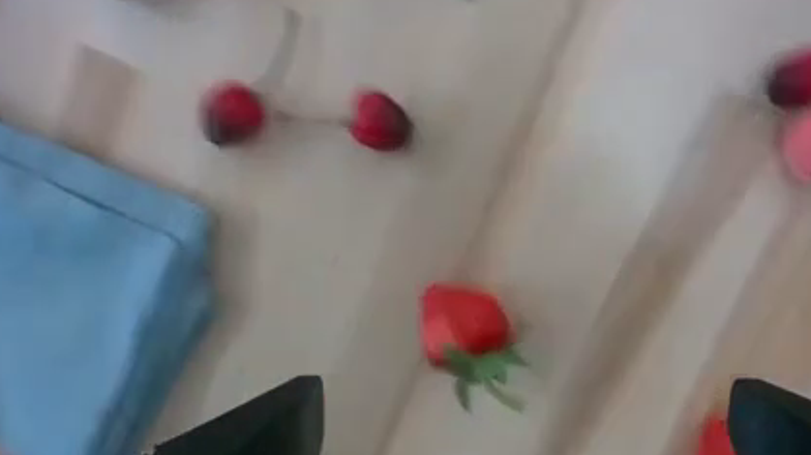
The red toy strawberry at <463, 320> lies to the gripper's left.
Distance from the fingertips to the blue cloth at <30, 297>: 22.7 cm.
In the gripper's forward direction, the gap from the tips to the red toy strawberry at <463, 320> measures 10.4 cm.
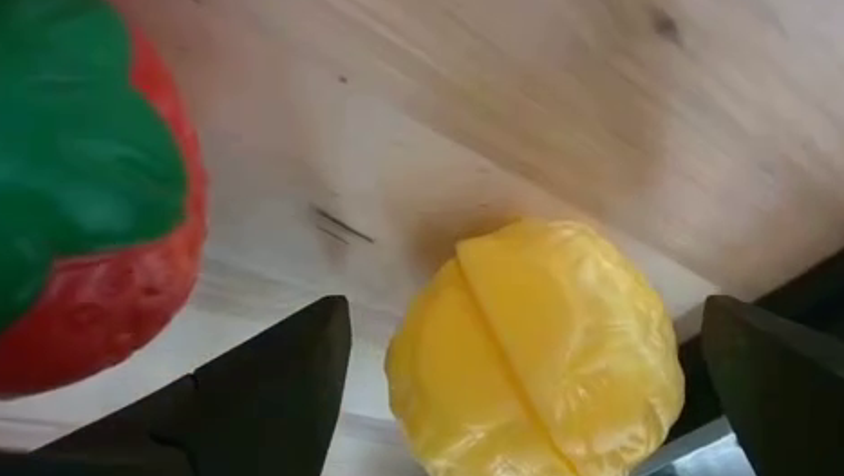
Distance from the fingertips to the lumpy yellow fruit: 3.0 cm.
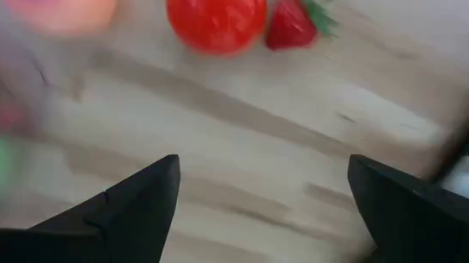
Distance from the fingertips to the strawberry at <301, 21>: 9.1 cm.
